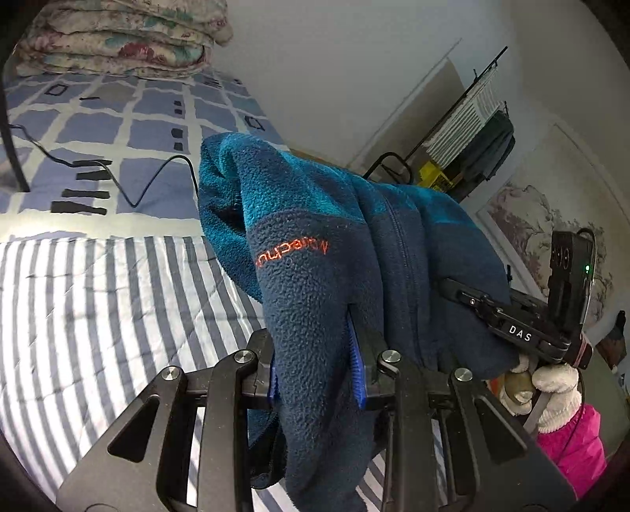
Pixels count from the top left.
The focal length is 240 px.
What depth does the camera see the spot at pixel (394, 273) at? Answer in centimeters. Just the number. 13.1
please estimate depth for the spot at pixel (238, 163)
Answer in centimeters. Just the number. 9.3
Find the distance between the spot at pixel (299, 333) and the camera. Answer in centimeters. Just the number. 7.8
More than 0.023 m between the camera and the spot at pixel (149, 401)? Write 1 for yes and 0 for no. 1
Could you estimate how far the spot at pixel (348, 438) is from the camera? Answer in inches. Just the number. 3.1
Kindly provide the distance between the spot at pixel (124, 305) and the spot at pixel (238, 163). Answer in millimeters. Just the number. 156
